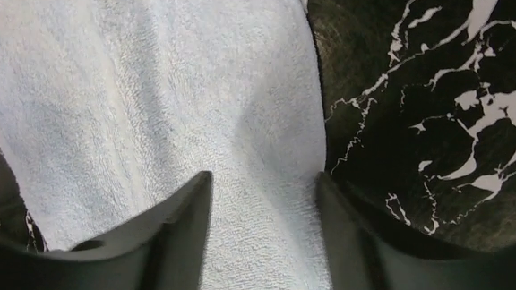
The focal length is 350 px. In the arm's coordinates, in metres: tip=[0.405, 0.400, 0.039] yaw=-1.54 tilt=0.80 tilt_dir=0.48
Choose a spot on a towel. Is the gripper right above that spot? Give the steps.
Towel: at (157, 49)
Where the gripper would land: (285, 165)
Offset right in the image ≈ -0.072 m
Offset up in the image ≈ 0.057 m
Image right, in the arm's axes = (cos(yaw), sin(yaw)) = (cos(-1.54), sin(-1.54)) = (0.031, -1.000)
Image up, in the arm's axes = (-sin(yaw), cos(yaw)) = (1.000, 0.031)
Move = offset right × image right + offset up × image up = -0.072 × (0.031, -1.000) + 0.057 × (1.000, 0.031) = (0.055, 0.074) m
New position = tip + move = (0.405, 0.400) + (0.055, 0.074) = (0.460, 0.474) m
Distance to move = √(0.055² + 0.074²) = 0.092 m
Lined up (within 0.02 m)? 0.092 ≥ 0.02, so no
